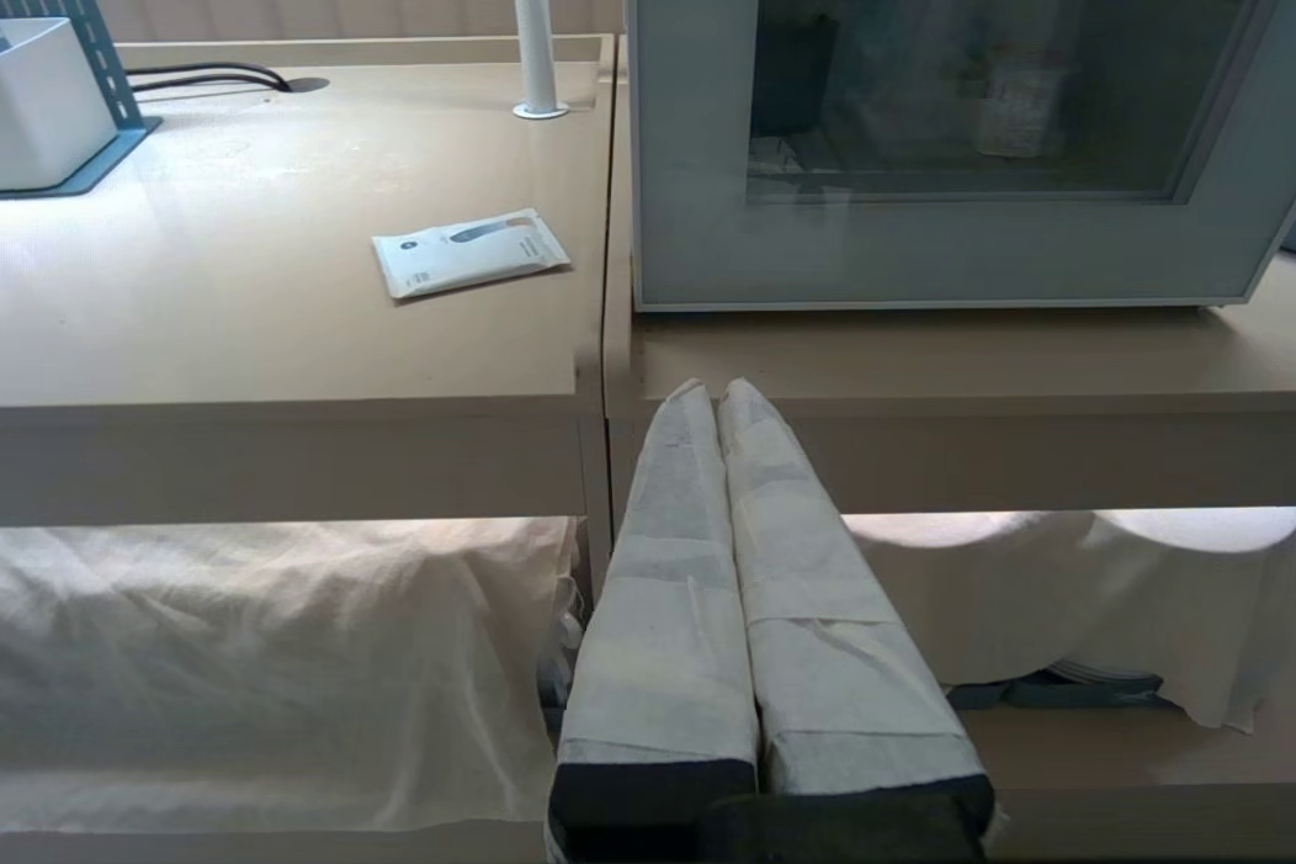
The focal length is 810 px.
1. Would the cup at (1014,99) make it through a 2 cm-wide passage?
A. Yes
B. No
B.
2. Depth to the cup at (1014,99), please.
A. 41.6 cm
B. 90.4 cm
A.
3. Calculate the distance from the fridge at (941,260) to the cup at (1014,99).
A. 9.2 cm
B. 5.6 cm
A.
